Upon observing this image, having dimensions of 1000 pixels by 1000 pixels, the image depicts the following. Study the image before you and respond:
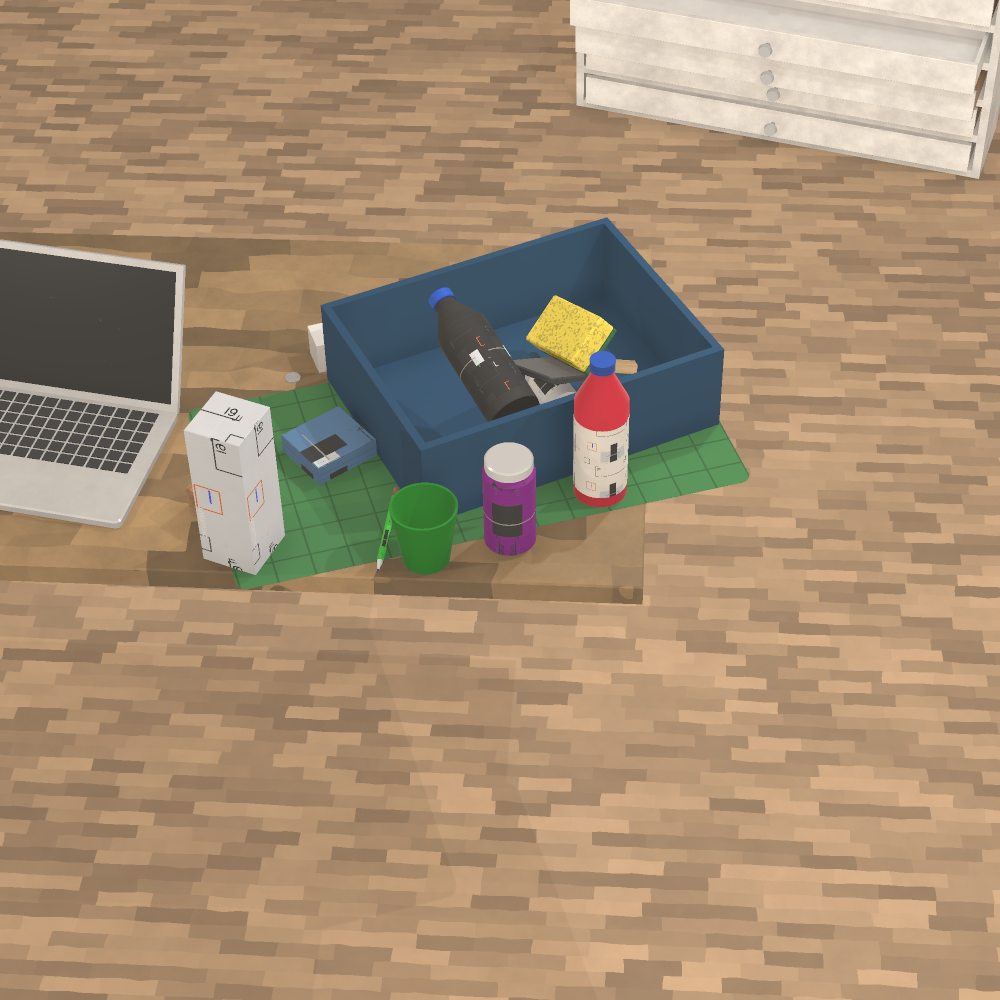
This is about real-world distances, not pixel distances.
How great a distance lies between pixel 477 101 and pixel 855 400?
1.201 m

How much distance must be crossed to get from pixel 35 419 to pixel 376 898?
89.6 cm

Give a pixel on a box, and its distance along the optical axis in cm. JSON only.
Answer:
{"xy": [329, 445], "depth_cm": 263.2}

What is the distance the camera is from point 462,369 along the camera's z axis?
2571mm

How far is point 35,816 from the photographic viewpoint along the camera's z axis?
3.254m

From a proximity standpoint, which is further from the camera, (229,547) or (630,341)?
(630,341)

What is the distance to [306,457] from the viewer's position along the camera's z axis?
261.8cm

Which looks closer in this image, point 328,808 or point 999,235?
point 328,808

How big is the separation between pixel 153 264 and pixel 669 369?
64.2 cm

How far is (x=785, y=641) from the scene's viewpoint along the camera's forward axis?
348.6 cm

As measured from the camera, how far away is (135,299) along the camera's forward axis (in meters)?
2.673

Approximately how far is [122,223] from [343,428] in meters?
1.831

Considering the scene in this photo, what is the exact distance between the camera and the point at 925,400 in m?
3.906

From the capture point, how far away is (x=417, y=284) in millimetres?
2720

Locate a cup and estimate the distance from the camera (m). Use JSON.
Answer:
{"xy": [424, 525], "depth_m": 2.534}

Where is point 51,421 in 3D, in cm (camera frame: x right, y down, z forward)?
(-55.6, -9.7, 269.7)

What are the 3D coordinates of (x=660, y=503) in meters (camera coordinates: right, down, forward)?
(0.275, 0.006, 3.723)

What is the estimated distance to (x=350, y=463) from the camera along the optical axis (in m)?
2.636

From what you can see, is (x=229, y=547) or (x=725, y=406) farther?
(x=725, y=406)
